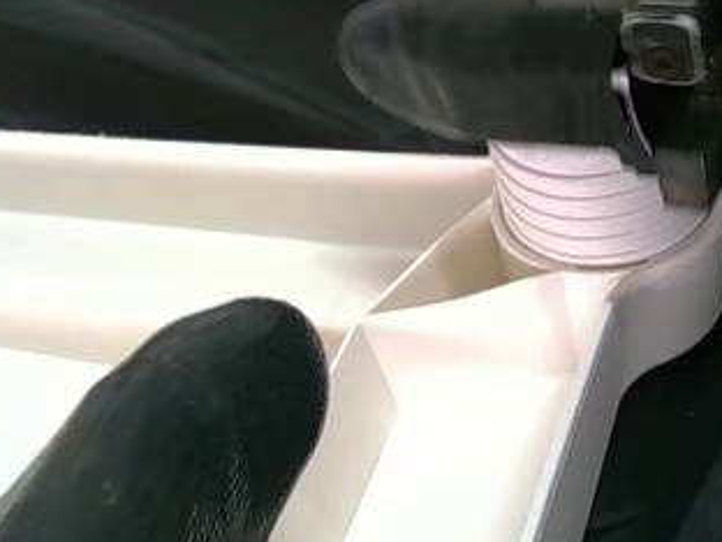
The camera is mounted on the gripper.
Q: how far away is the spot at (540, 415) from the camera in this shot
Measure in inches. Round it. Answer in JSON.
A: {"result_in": 8}
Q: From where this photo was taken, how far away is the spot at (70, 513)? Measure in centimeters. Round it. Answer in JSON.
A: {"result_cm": 6}
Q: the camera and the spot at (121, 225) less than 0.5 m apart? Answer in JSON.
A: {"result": true}
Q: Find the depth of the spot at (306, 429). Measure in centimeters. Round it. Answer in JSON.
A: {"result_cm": 10}
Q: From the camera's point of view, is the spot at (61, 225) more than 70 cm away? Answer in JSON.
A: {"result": false}
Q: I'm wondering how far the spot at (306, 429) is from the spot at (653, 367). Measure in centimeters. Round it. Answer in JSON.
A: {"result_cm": 13}
